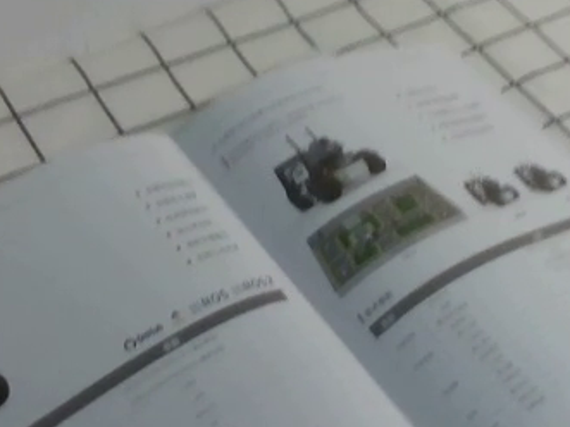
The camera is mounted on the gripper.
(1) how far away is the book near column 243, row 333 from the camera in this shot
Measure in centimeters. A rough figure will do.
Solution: 51 cm.
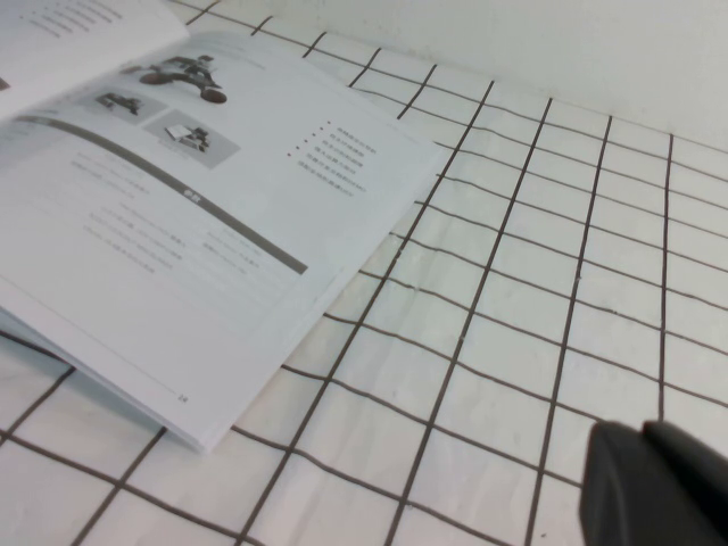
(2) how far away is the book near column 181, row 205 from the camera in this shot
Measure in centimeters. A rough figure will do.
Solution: 34 cm.
